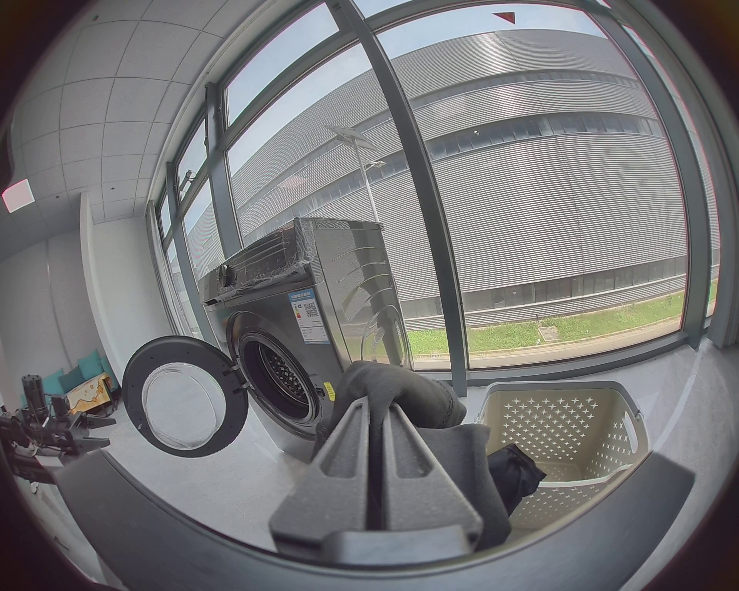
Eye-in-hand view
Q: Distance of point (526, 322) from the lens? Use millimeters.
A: 770 millimeters.
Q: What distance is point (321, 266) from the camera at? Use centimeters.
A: Close to 36.0 centimeters.
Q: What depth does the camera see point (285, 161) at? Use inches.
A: Maybe 41.2 inches.
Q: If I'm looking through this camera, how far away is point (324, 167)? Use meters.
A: It's about 0.944 meters away.
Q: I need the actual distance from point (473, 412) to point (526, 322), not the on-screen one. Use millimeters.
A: Around 472 millimeters.
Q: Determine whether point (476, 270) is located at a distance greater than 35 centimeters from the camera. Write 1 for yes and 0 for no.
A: 1
